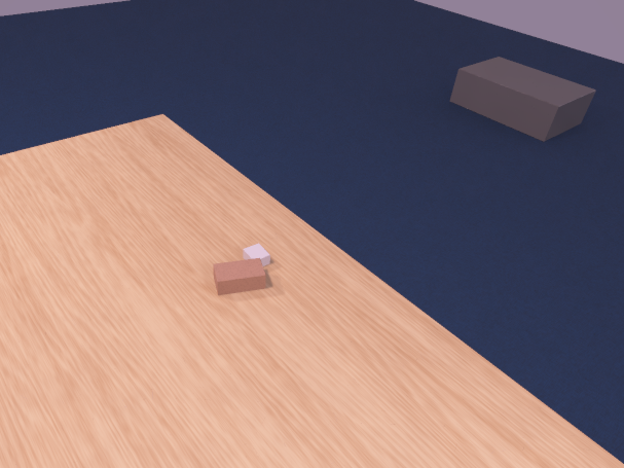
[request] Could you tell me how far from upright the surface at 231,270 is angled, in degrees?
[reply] 90
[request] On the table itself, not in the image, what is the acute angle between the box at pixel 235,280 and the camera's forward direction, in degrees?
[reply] 68
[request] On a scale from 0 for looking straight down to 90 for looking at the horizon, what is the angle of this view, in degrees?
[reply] 52
